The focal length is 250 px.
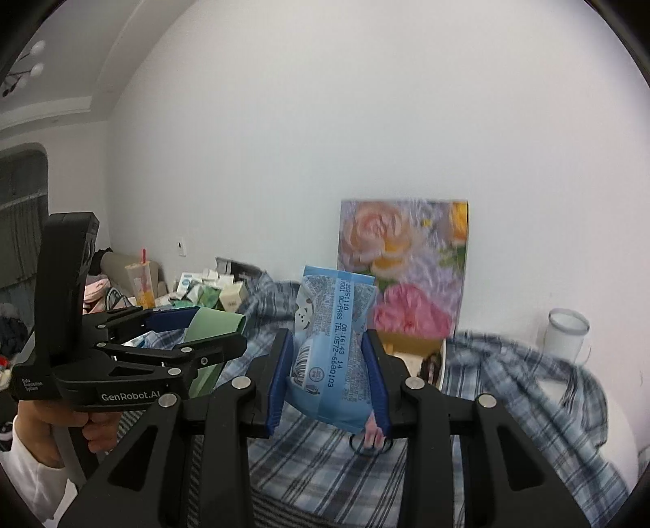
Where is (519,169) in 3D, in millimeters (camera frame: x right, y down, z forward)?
(399, -206, 363)

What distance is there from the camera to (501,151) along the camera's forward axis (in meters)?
0.373

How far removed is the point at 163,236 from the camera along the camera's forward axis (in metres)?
1.102

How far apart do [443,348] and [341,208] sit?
1.274ft

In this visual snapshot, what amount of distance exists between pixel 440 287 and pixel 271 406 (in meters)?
0.464

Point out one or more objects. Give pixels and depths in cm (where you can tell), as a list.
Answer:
- white enamel mug (567,335)
- light blue tissue pack (333,349): 9.3 cm
- black hair tie (368,443)
- box (410,345): 44.2 cm

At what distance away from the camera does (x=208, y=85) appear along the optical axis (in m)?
0.714

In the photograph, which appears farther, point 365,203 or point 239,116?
point 239,116

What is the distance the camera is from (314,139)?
22.79 inches

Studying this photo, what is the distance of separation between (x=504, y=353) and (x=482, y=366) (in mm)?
51

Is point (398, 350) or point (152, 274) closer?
point (398, 350)

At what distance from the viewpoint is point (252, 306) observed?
54.3 centimetres

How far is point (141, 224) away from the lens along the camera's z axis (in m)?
1.258

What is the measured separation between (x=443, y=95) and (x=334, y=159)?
308 millimetres

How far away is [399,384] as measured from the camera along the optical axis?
7.5 centimetres

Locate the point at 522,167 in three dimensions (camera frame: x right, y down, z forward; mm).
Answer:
(405, -210, 358)

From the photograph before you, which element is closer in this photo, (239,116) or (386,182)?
(386,182)

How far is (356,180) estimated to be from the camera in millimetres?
554
